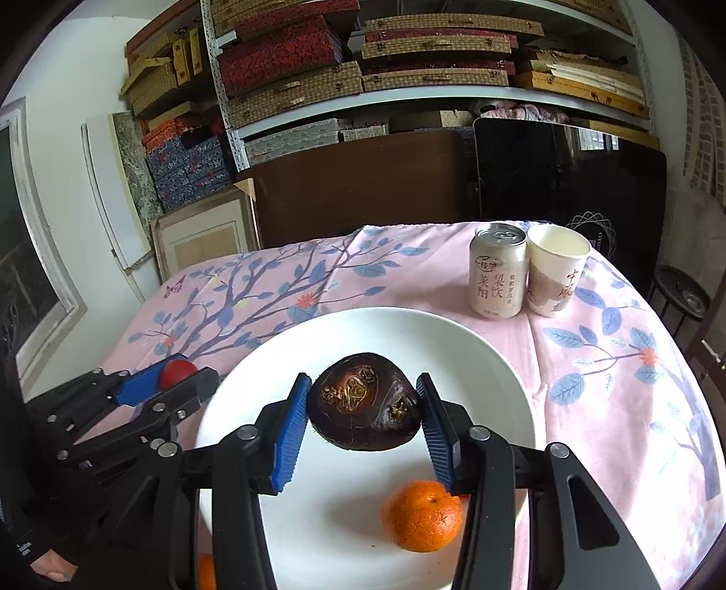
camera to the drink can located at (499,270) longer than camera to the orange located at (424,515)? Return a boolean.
True

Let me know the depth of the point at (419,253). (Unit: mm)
411 millimeters.

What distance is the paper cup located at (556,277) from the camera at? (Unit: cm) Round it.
23 centimeters.

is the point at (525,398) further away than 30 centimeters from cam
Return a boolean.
False

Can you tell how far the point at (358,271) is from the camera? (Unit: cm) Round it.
40 centimeters.

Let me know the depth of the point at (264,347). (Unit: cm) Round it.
26 centimeters.

